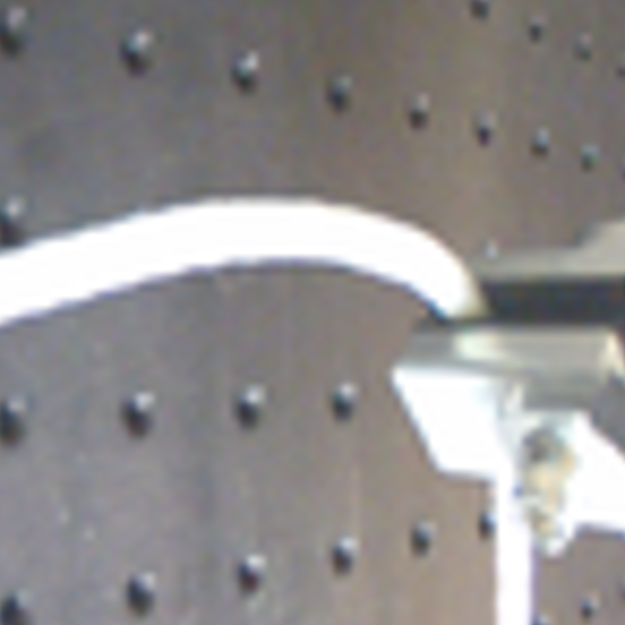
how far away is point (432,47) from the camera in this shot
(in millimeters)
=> 212 millimeters
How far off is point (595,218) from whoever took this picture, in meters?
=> 0.259 meters
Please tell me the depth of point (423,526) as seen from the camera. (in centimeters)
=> 20.7 centimeters
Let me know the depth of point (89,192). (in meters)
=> 0.153 meters
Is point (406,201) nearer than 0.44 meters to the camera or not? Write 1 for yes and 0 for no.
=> 1
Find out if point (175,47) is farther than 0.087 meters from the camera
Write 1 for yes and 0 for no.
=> 1
